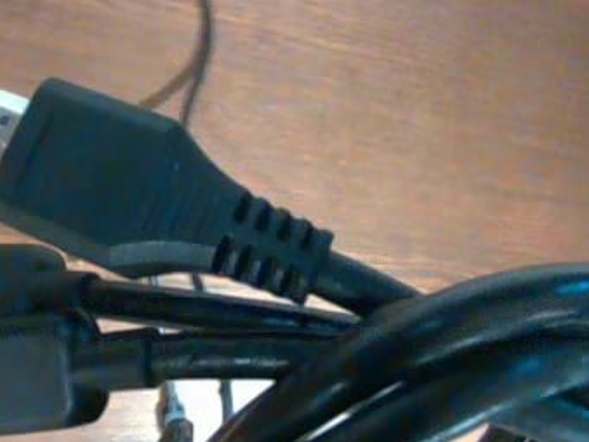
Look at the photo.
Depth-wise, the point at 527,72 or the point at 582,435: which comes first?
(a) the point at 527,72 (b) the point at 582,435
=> b
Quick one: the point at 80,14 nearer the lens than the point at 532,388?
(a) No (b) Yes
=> a
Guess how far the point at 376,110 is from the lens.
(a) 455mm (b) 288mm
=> a
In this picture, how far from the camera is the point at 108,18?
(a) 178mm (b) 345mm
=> b
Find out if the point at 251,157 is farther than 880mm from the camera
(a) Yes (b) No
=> b
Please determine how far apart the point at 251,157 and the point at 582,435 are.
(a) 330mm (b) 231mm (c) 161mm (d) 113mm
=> a
